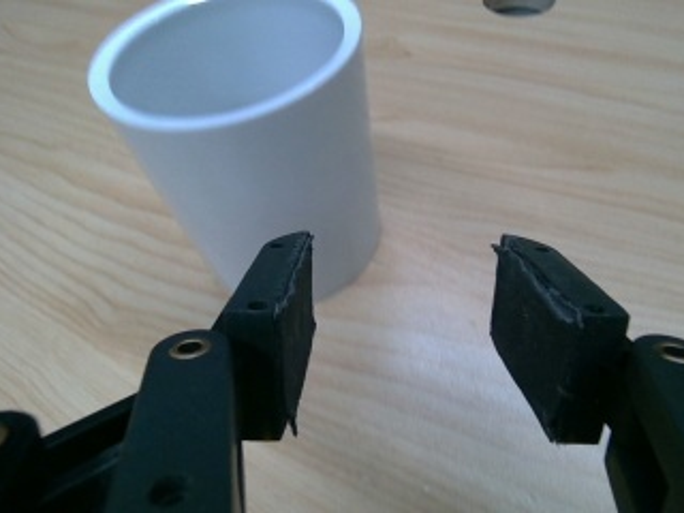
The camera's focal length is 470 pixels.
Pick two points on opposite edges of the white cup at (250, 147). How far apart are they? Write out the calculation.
Physical span ≈ 7.2 cm
Endpoints: (138, 158), (368, 137)
Span in the image = √((368 − 138)² + (158 − 137)²) = 231 px
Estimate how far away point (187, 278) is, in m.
0.21
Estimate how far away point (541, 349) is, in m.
0.08
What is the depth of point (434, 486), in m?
0.15
